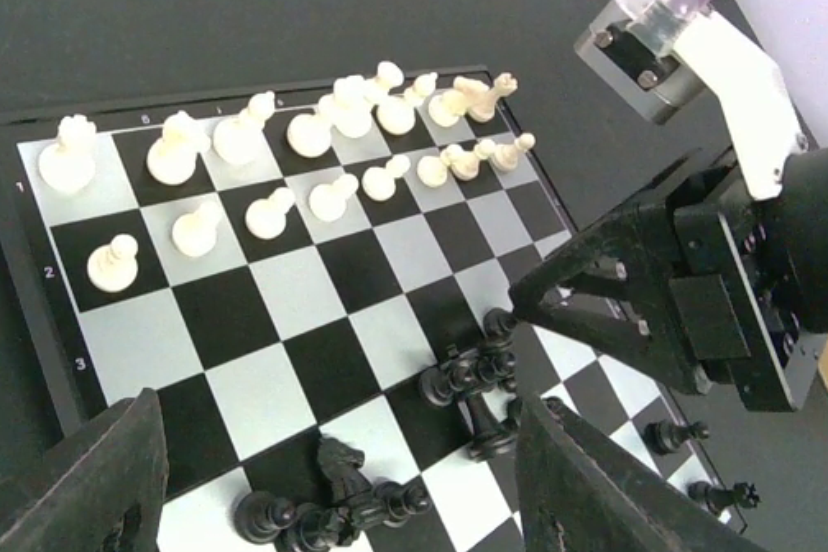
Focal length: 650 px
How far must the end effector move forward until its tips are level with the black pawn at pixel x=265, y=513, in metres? 0.064m.
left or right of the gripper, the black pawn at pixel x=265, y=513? Left.
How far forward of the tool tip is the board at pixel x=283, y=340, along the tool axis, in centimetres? 12.0cm.
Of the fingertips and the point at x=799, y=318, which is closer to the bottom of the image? The fingertips.
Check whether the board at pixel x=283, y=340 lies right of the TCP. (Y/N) N.
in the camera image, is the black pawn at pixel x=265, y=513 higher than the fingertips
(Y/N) N.
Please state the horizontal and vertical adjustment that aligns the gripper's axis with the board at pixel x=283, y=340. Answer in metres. 0.023m to the left, 0.073m down.
